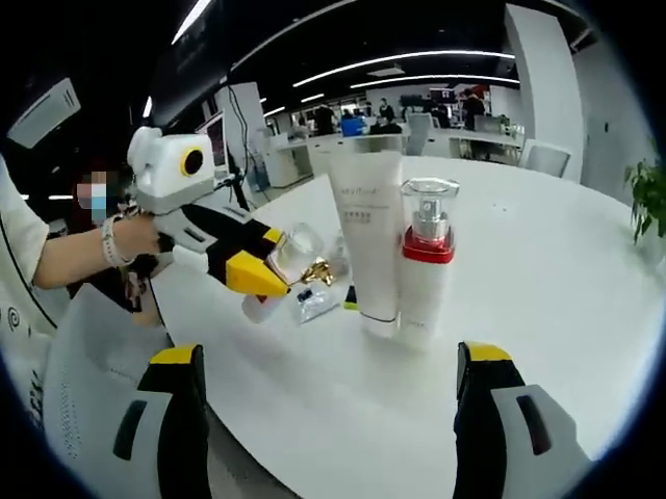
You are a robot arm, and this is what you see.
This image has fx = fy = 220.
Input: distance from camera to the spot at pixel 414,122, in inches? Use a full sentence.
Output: The spot at pixel 414,122 is at a depth of 106 in.
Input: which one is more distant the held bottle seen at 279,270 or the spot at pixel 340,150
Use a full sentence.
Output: When the held bottle seen at 279,270 and the spot at pixel 340,150 are compared by camera distance, the farther is the spot at pixel 340,150.
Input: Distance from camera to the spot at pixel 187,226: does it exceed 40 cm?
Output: No.
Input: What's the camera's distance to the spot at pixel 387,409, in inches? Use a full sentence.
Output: In camera coordinates, the spot at pixel 387,409 has a depth of 6 in.
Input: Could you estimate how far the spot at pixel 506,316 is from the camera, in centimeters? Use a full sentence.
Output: The z-distance from the camera to the spot at pixel 506,316 is 19 cm.
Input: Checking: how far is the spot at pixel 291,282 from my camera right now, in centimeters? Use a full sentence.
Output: The camera is separated from the spot at pixel 291,282 by 16 cm.
